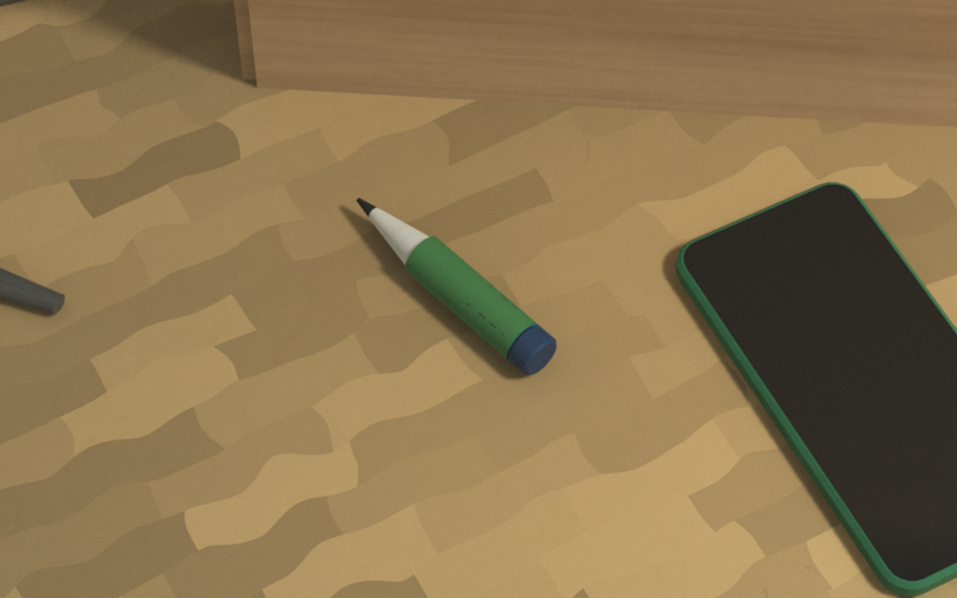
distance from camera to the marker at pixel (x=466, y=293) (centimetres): 80.0
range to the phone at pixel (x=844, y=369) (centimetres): 79.3
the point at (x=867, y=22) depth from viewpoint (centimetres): 81.1
